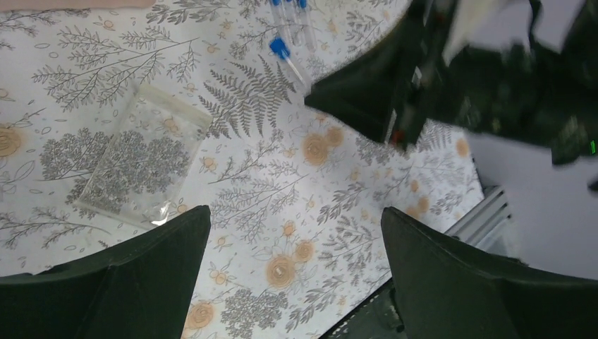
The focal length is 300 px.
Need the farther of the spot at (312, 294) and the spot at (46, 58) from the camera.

spot at (312, 294)

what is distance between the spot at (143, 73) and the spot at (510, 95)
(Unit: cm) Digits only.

33.9

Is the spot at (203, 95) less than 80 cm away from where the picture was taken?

Yes

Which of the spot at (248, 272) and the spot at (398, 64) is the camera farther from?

spot at (248, 272)

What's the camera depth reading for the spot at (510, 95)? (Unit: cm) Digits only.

18.5

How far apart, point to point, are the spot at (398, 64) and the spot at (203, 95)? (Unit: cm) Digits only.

24.6

